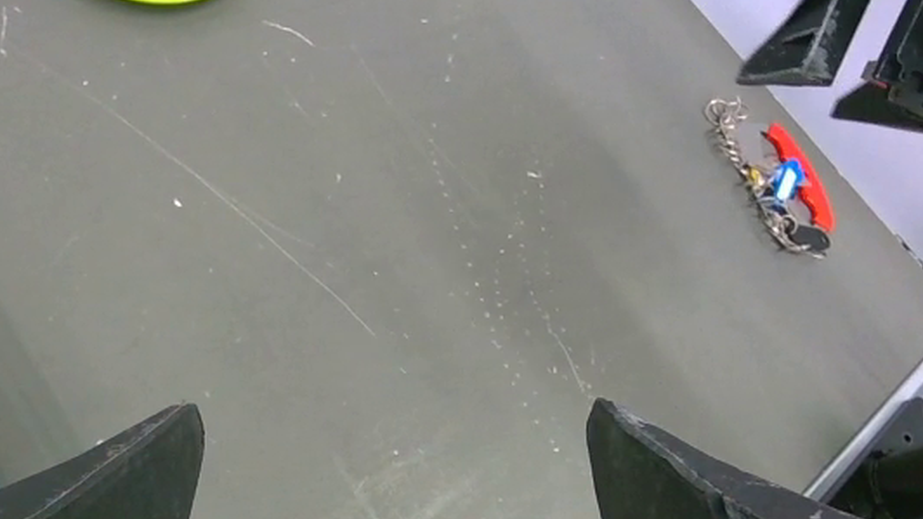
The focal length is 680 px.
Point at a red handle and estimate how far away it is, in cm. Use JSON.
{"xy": [812, 193], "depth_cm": 63.0}
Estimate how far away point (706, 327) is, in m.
0.532
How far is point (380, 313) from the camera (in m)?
0.451
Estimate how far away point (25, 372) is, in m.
0.372
